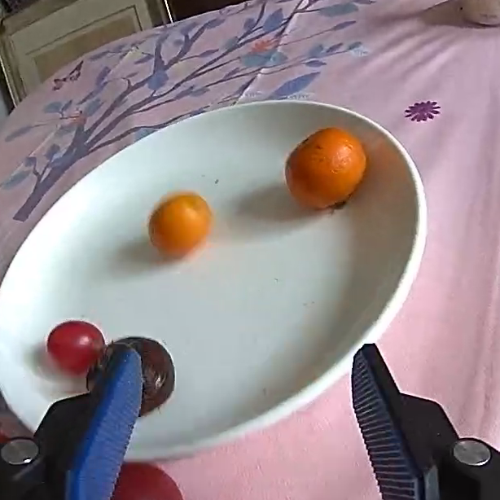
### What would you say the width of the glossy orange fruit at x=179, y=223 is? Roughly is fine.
That'd be about 39 mm.

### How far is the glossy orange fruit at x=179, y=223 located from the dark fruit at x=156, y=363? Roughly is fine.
Estimated: 90 mm.

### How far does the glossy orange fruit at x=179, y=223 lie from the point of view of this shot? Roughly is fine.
The depth is 282 mm.

